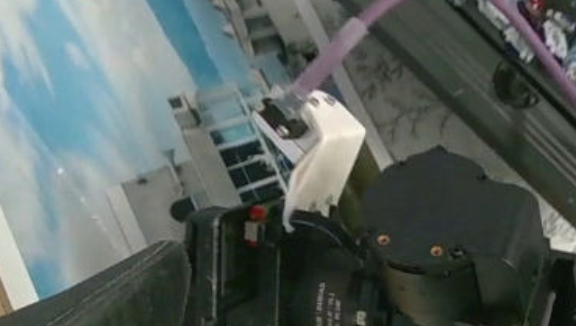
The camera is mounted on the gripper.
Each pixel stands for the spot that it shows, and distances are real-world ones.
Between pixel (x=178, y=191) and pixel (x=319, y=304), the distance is 0.189 m.
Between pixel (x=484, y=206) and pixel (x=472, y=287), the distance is 0.033 m.
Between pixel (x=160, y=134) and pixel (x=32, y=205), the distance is 0.097 m.
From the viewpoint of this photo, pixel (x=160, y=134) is 0.501 m away.
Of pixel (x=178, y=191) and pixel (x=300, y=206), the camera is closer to pixel (x=300, y=206).
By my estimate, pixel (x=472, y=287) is 0.257 m from the camera.
